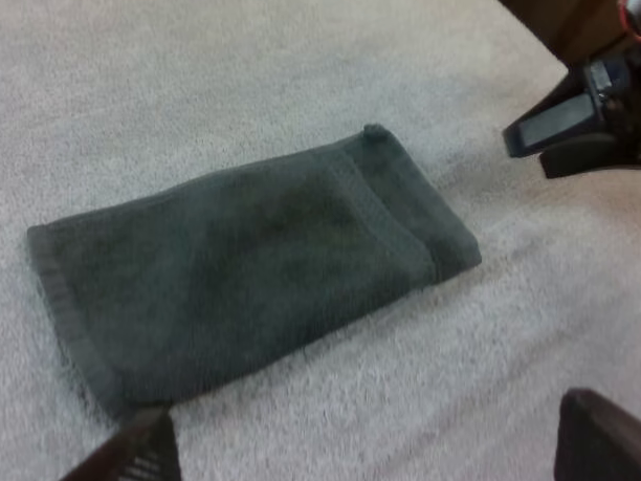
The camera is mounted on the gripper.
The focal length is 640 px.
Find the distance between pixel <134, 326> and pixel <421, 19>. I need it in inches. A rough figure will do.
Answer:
16 in
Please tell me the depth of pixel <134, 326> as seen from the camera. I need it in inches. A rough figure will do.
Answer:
14 in
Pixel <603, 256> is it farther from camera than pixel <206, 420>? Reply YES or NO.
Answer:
YES
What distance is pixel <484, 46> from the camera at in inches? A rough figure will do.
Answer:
24 in
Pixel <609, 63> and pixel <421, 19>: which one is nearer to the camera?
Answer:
pixel <609, 63>
